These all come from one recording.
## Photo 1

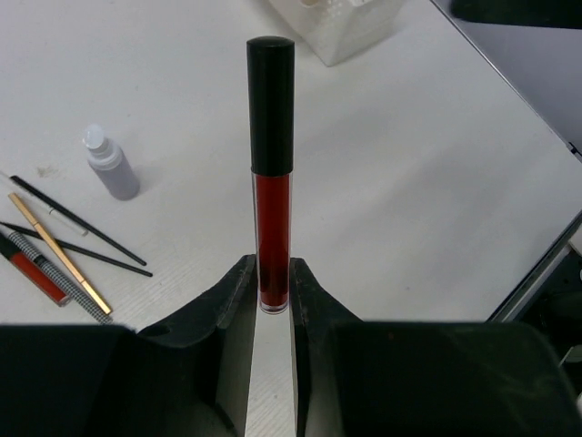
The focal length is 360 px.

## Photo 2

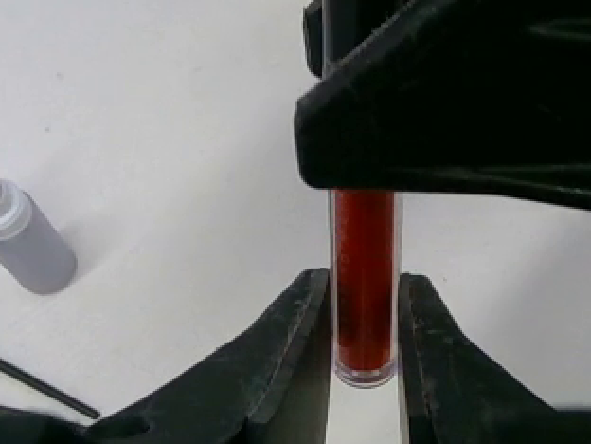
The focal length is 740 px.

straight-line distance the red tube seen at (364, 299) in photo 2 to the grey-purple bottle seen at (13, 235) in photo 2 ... 26.8 centimeters
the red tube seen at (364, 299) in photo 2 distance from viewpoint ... 13.2 centimeters
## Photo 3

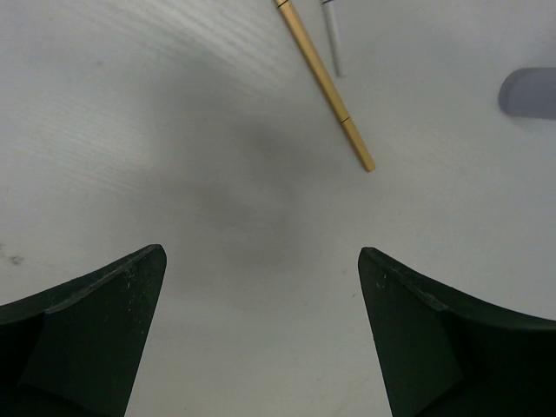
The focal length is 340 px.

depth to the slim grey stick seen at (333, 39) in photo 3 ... 19.5 centimeters
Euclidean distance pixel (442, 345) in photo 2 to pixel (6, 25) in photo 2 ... 46.8 centimeters
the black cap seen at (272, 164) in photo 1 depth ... 10.8 centimeters
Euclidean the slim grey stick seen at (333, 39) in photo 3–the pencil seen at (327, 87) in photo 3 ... 2.6 centimeters
